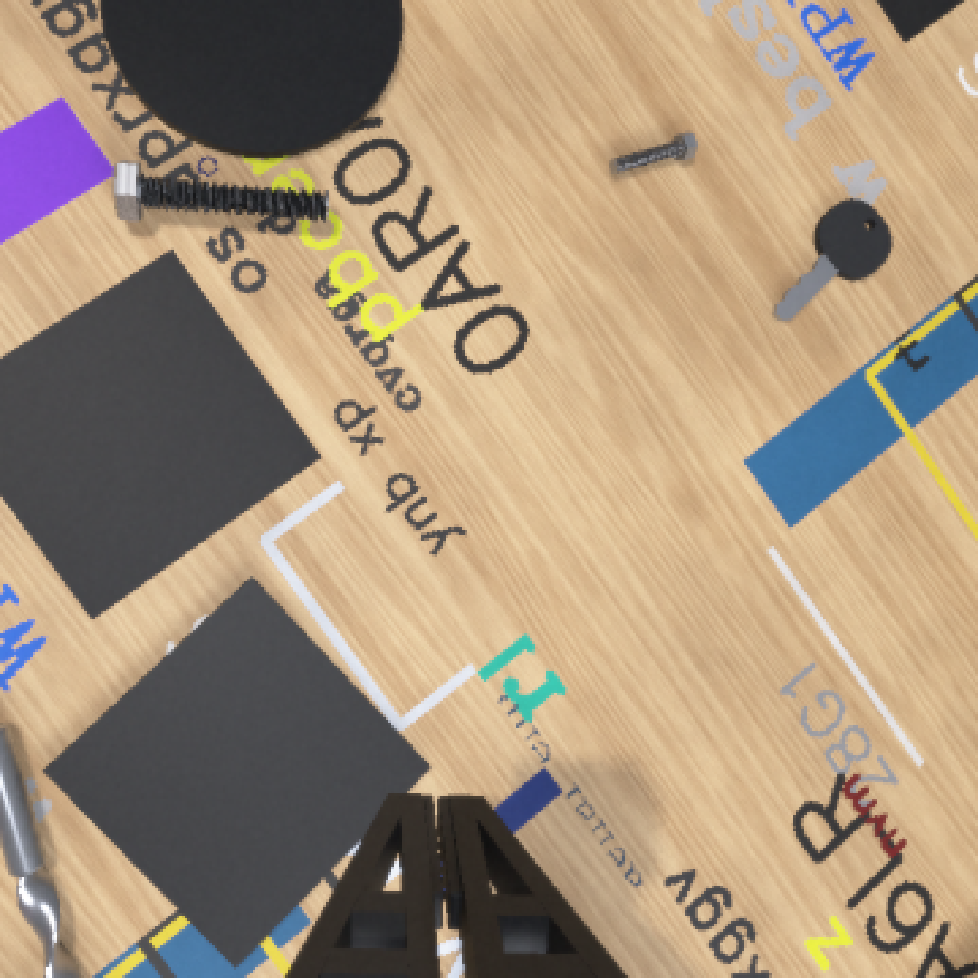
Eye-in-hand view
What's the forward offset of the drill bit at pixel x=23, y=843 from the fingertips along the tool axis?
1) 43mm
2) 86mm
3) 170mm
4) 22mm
2
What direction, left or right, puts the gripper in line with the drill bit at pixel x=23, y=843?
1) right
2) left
2
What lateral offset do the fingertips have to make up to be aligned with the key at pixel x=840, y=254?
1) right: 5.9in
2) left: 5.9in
1
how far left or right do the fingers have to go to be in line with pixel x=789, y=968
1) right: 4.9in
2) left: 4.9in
1
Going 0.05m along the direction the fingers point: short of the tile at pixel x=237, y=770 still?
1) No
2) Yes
2
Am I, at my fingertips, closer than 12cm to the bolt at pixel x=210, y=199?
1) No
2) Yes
1
